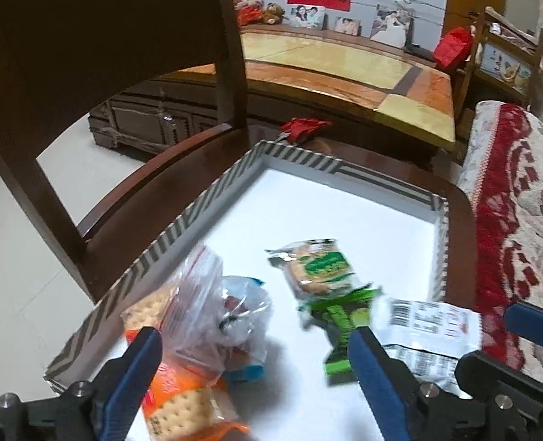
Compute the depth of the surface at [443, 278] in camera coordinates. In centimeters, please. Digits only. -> 19.4
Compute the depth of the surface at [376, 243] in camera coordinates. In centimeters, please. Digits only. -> 26.9
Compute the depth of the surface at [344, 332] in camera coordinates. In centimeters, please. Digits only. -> 18.0
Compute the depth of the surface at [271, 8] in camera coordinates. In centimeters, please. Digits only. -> 174.8
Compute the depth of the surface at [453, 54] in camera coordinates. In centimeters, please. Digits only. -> 108.4
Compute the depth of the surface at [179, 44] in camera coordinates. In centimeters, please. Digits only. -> 29.6
